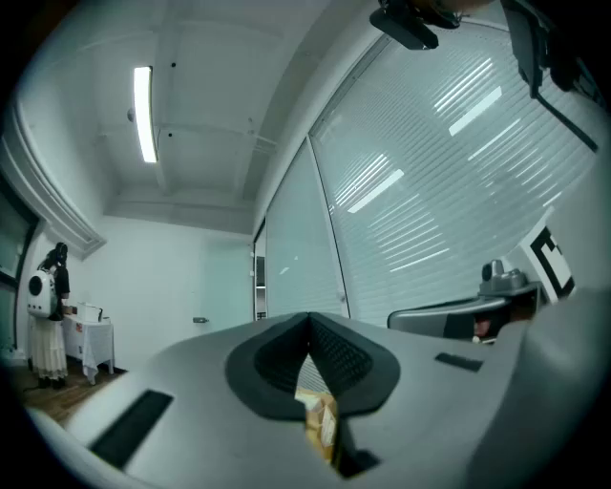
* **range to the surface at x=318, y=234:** 0.71 m
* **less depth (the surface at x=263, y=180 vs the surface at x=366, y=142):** the surface at x=366, y=142
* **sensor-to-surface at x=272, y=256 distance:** 1.28 m
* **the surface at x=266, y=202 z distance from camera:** 1.70 m
